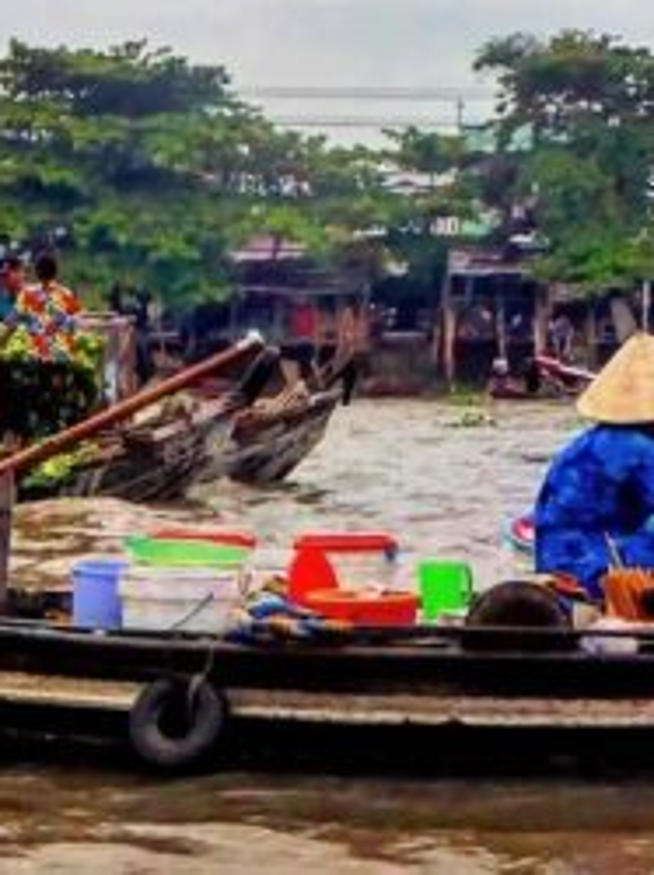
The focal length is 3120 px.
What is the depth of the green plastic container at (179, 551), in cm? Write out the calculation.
Edges: (123, 550), (251, 554)
Actual size: about 37.1 cm
Apparent size = sqrt((251 - 123)^2 + (554 - 550)^2) = 128 px
Distance from the camera = focal length * actual size / apparent size = 3120 * 37.1 / 128 = 904.3 cm
